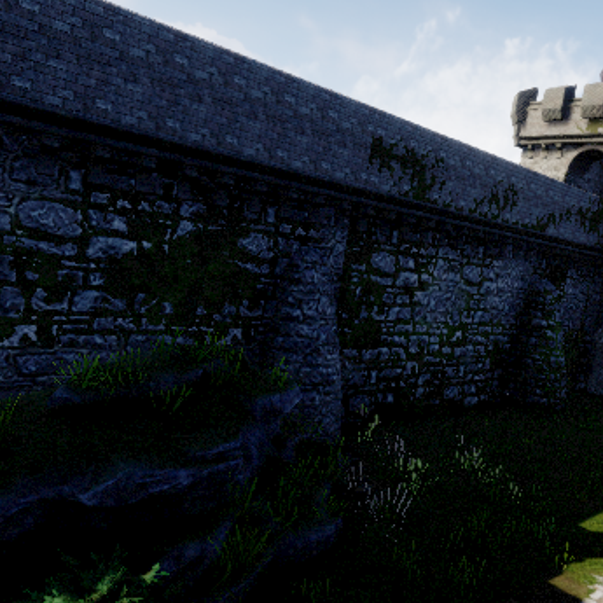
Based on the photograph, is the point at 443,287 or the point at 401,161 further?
the point at 443,287

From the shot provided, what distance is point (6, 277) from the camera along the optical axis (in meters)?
13.1

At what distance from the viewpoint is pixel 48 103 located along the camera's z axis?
12.4m

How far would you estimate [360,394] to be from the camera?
1953cm

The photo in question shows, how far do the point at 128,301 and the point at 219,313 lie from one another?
7.91ft

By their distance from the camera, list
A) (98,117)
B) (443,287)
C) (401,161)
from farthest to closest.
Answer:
1. (443,287)
2. (401,161)
3. (98,117)

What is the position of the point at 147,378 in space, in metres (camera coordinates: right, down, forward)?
(-2.70, 1.38, 10.98)

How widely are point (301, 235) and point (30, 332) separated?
7295 millimetres

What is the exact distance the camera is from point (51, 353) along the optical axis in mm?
13848

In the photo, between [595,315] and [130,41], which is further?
[595,315]

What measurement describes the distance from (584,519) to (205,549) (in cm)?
958

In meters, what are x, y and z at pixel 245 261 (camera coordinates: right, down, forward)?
(-1.43, -1.16, 16.12)

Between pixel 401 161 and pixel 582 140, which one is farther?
pixel 582 140

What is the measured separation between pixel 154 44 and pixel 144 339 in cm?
698

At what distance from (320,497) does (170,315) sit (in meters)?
6.25

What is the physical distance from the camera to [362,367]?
19.4 meters

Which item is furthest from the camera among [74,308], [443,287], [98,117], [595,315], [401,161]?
[595,315]

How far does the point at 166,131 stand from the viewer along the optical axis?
13.8 meters

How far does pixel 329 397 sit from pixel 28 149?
376 inches

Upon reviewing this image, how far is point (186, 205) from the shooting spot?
14895 mm

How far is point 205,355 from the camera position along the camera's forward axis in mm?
12443

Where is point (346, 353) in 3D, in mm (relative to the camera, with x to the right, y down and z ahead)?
(1632, 1722, 18842)

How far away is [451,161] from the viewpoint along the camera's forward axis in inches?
764
